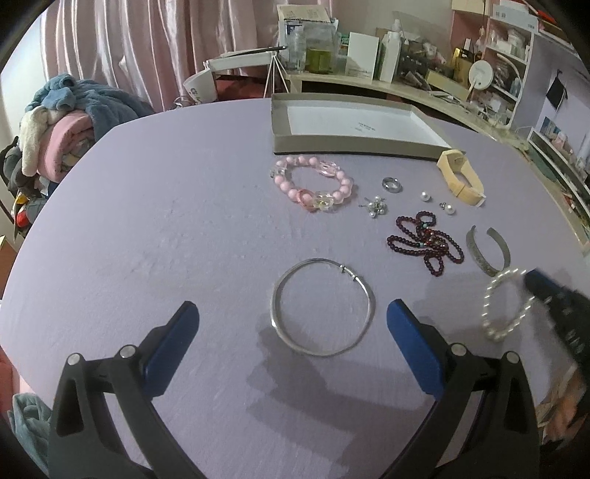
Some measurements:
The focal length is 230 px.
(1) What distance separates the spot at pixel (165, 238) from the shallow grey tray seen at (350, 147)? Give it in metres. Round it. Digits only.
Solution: 0.23
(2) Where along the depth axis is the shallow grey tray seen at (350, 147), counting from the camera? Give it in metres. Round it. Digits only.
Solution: 0.26
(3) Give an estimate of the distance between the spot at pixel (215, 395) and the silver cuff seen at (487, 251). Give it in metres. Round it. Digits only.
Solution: 0.28
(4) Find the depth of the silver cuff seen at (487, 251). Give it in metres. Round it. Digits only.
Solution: 0.18
